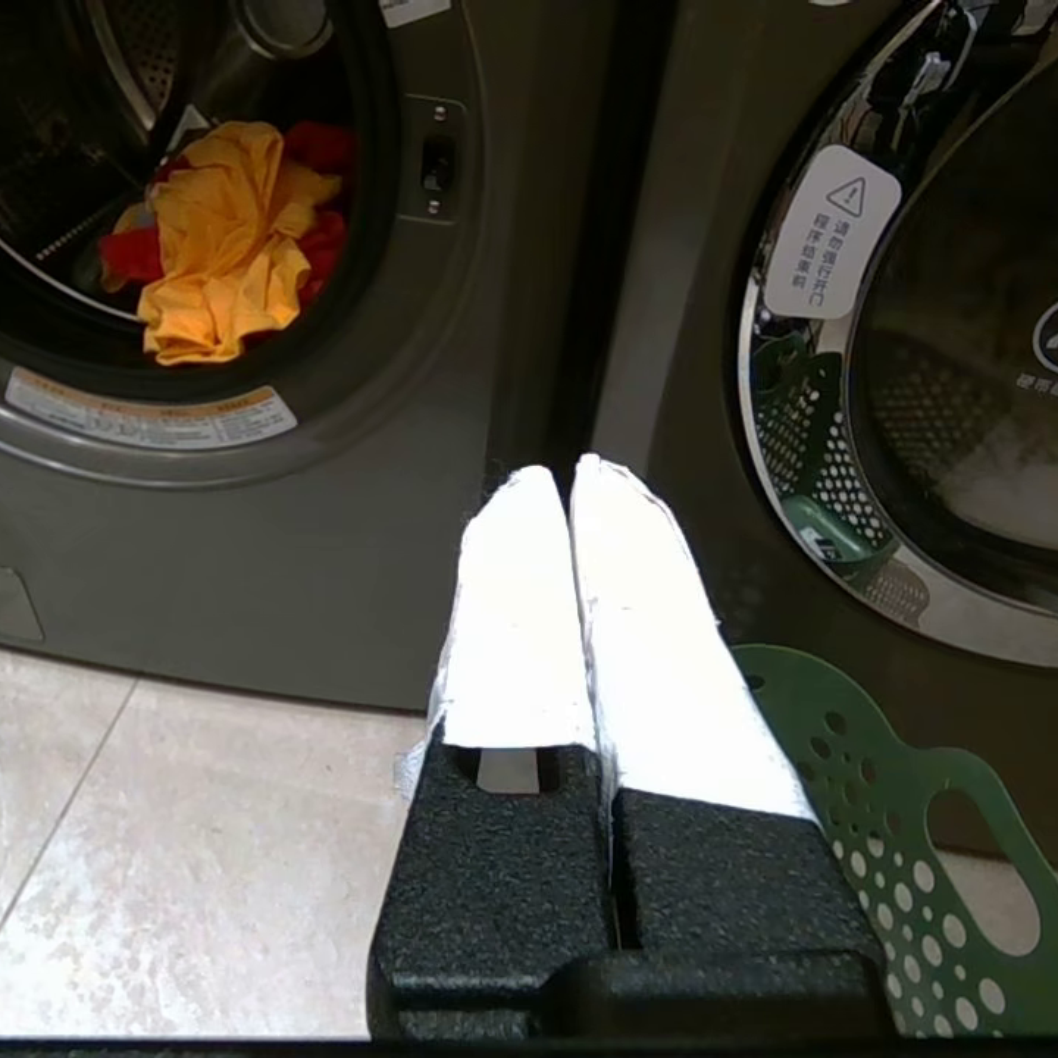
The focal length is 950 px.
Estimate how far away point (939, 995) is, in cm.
60.1
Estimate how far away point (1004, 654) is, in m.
0.690
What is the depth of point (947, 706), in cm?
76.1
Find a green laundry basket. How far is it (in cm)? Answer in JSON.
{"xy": [970, 989], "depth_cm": 57.5}
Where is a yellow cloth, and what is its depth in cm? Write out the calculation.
Position in the image: (231, 203)
Edge pixels: (189, 362), (265, 124)
Apparent span = √((265 − 189)² + (362 − 124)²) = 250 px
Real span ≈ 20.1 cm
Depth = focal length × real span / apparent span = 950 × 20.1 / 250 = 76.4 cm
